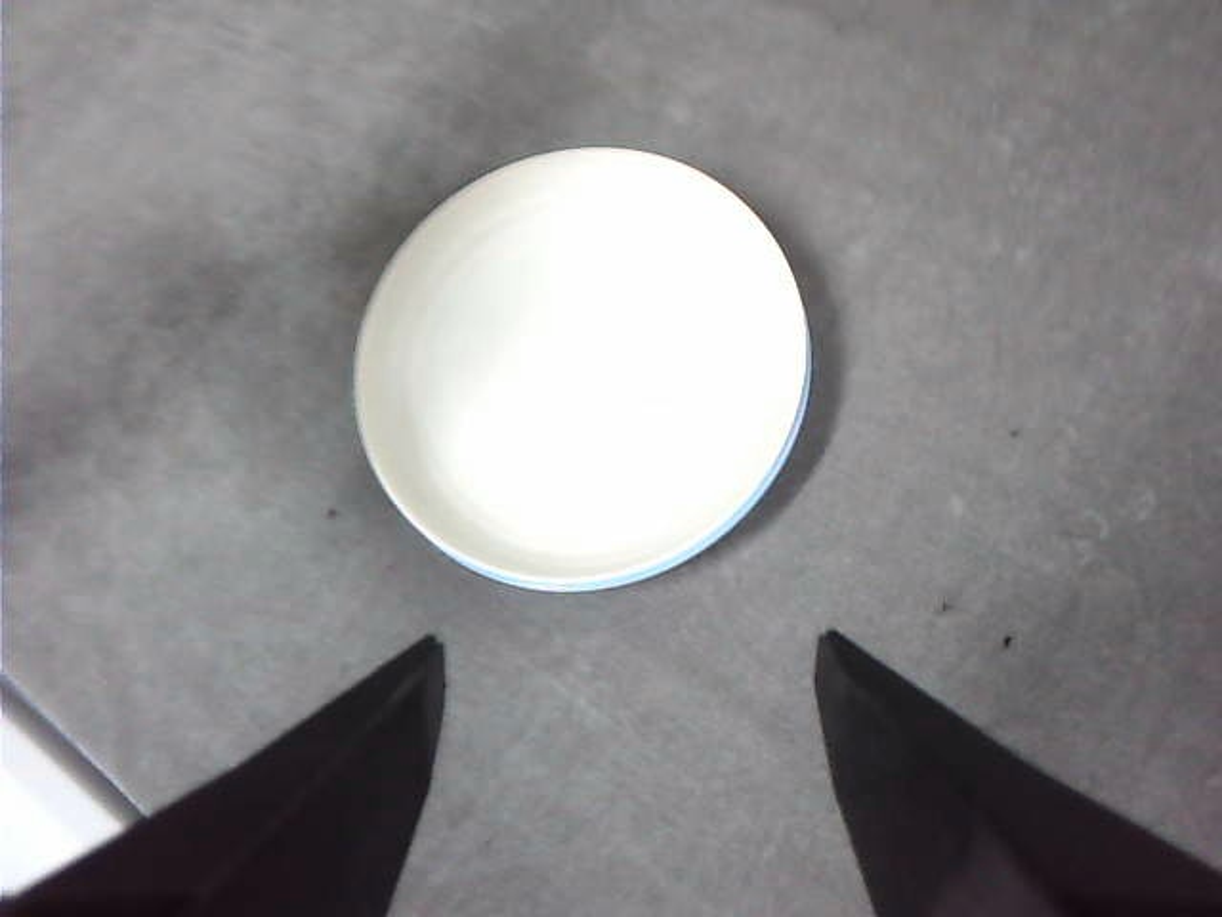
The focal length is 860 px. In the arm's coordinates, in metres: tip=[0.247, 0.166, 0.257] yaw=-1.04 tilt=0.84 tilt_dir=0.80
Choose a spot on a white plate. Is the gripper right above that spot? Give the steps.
White plate: at (583, 348)
Where the gripper would land: (793, 786)
Offset right in the picture ≈ -0.082 m
Offset up in the picture ≈ 0.193 m
Picture right, in the arm's axes = (cos(yaw), sin(yaw)) = (cos(-1.04), sin(-1.04)) = (0.506, -0.862)
Picture up, in the arm's axes = (-sin(yaw), cos(yaw)) = (0.862, 0.506)
Move = offset right × picture right + offset up × picture up = -0.082 × (0.506, -0.862) + 0.193 × (0.862, 0.506) = (0.125, 0.168) m
Goal = tip + move = (0.247, 0.166) + (0.125, 0.168) = (0.372, 0.334) m
Length of the move = √(0.125² + 0.168²) = 0.209 m
Lined up (within 0.02 m)? 0.209 ≥ 0.02, so no
